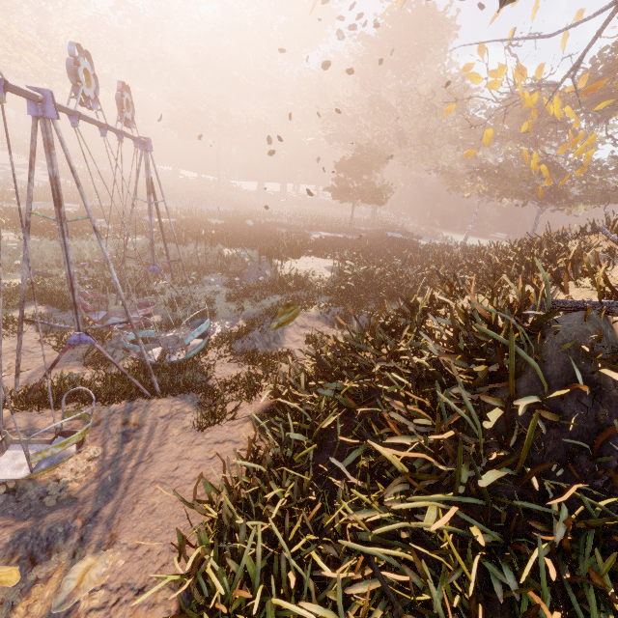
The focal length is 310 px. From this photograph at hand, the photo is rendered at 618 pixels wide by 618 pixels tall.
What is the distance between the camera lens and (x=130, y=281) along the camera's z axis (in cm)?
1535

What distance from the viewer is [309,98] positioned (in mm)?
52281

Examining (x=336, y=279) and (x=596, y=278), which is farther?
(x=336, y=279)

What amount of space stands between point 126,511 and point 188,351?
14.3 ft

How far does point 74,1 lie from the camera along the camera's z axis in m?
45.6

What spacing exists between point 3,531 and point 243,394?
4552 mm

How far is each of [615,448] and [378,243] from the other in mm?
27097

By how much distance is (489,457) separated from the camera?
12.2 feet

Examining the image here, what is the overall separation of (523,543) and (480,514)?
43 centimetres

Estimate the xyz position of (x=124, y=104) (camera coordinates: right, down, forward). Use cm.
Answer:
(-508, -561, 848)

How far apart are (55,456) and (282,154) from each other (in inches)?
3344

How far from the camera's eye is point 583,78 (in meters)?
13.6

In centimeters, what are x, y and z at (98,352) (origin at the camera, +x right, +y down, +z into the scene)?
(-620, 130, 912)

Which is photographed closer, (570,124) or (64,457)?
(64,457)

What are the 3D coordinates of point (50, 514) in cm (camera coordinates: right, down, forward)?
(-415, 330, 496)

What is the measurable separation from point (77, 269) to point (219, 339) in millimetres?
11018

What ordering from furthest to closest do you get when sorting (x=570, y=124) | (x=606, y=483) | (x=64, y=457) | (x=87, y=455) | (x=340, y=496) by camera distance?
1. (x=570, y=124)
2. (x=87, y=455)
3. (x=64, y=457)
4. (x=340, y=496)
5. (x=606, y=483)

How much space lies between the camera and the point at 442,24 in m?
36.3

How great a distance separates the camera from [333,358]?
19.9ft

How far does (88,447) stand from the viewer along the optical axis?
21.0ft

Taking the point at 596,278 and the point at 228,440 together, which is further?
the point at 596,278

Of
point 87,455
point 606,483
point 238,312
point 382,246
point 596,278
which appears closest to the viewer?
point 606,483

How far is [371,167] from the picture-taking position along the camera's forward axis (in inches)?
1228
